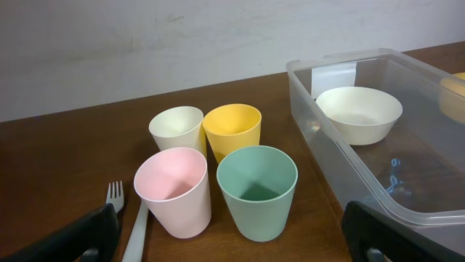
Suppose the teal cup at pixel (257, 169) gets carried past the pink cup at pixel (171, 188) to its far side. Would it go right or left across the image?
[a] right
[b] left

b

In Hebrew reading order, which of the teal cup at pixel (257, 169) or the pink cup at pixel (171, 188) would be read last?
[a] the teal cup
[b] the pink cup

b

